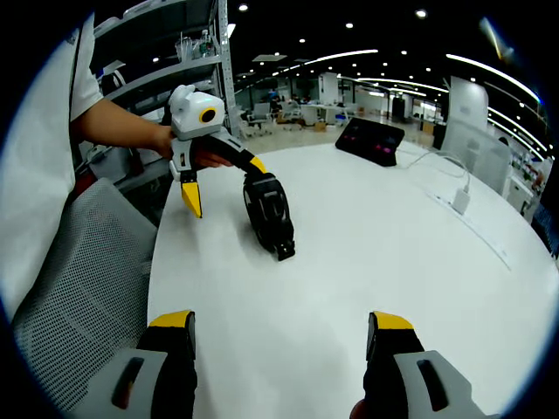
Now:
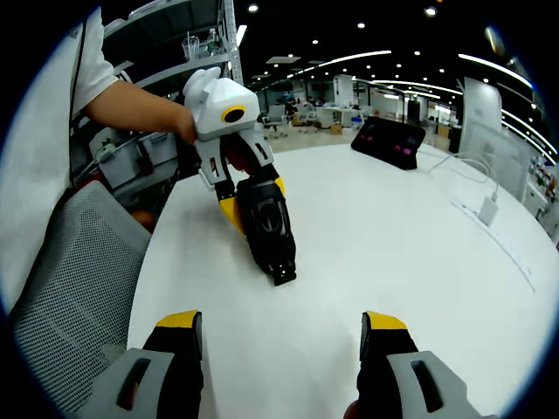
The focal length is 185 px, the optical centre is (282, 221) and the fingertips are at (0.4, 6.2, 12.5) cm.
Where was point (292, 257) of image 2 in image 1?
[291, 238]
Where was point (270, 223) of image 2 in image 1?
[275, 209]
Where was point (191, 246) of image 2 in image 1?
[198, 236]
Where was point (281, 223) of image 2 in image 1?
[283, 210]
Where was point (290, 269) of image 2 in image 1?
[290, 247]
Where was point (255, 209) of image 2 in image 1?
[263, 200]
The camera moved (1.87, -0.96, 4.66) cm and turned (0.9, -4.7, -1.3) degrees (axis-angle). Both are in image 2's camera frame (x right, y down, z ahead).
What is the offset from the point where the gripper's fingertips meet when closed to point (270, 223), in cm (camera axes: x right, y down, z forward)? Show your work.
Match in image 1: (275, 209)
Lens distortion: too large to triangulate
Depth by eye ≈ 17.6 cm
Right of the camera = (x - centre x) * depth / focal length = (270 - 282) * 17.6 / 185 = -1.1 cm
Down from the camera = (y - centre y) * depth / focal length = (223 - 221) * 17.6 / 185 = 0.2 cm
Offset = (right, down, depth) - fingertips = (-1.1, 0.2, 17.6) - (0.4, 6.2, 12.5) = (-1.5, -6.0, 5.1) cm
Would closing now pinch that exact spot? no
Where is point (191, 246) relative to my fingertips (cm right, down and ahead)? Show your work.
Match in image 1: (198, 236)
Lens distortion: too large to triangulate
Depth by eye ≈ 25.2 cm
Right of the camera ≈ -13.5 cm
Down from the camera ≈ 3.8 cm
Offset = (right, down, depth) - fingertips = (-13.5, 3.8, 25.2) - (0.4, 6.2, 12.5) = (-13.9, -2.4, 12.7) cm
Would closing now pinch that exact spot? no
